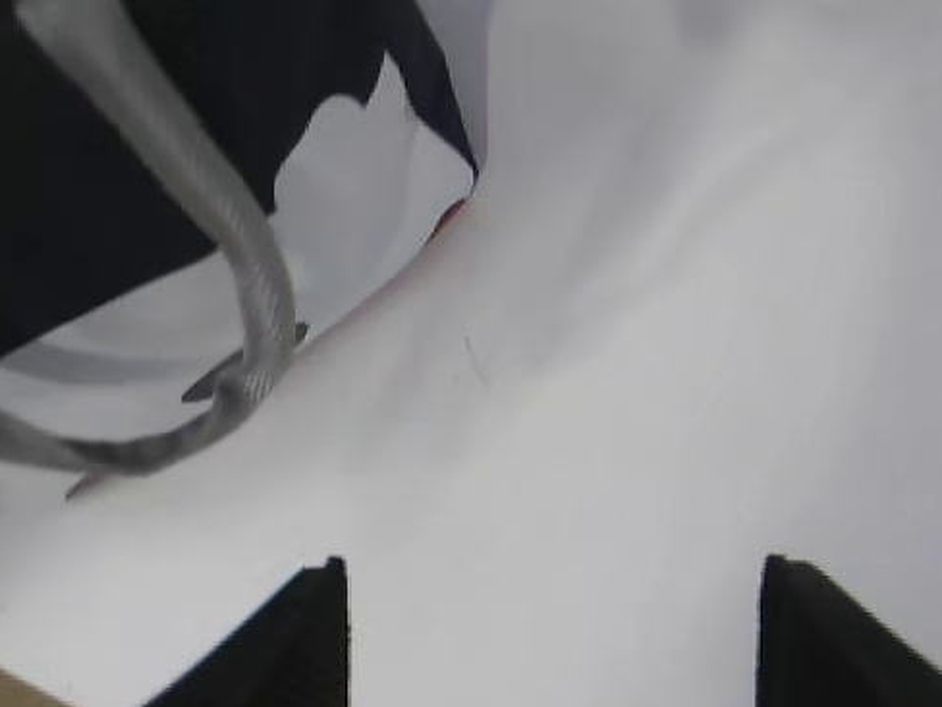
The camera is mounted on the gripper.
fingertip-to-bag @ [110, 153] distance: 185 millimeters.
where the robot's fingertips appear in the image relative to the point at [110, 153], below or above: Below.
